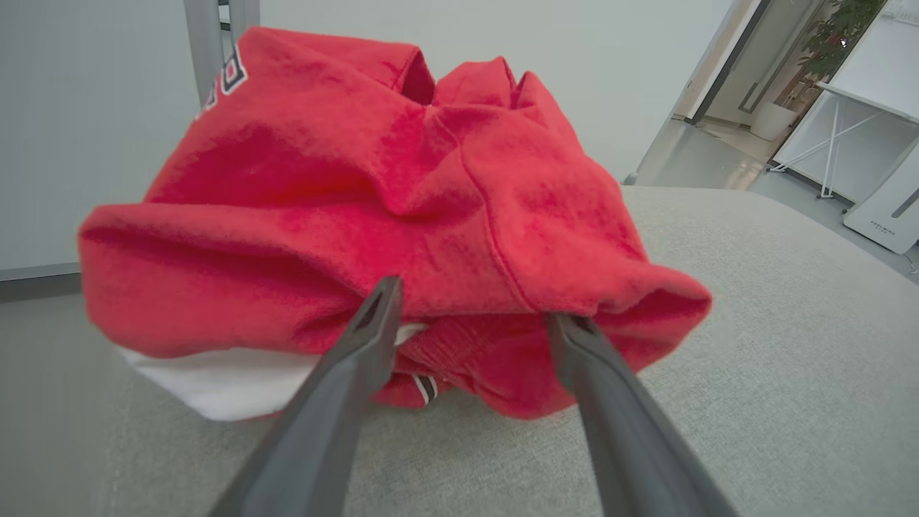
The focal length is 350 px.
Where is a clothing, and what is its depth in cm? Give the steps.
Location: (403, 179)
Edges: (81, 225), (632, 221)
Span in pixels = sqrt((632 - 81)**2 + (225 - 221)**2) = 551 px
Physical span ~ 17.3 cm
Distance from the camera = focal length * physical span / span in pixels = 350 * 17.3 / 551 = 11.0 cm
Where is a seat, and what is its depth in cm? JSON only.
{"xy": [754, 302], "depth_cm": 32.3}
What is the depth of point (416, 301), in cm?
10.9
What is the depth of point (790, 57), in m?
3.317
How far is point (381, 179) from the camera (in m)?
0.115
